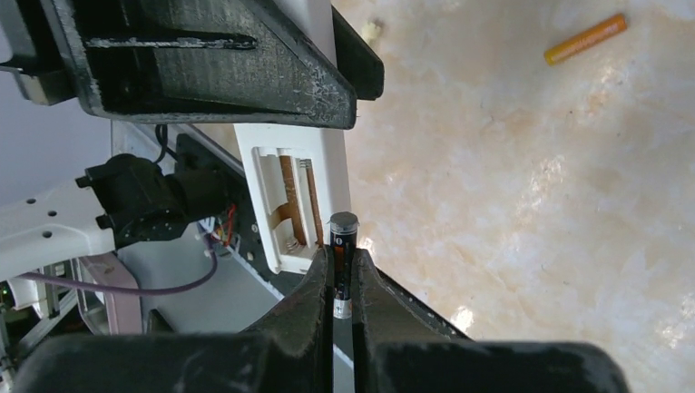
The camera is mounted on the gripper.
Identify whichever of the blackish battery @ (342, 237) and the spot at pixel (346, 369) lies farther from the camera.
The blackish battery @ (342, 237).

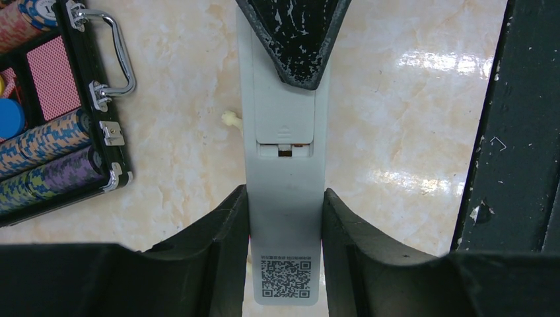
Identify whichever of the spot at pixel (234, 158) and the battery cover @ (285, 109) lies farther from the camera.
The spot at pixel (234, 158).

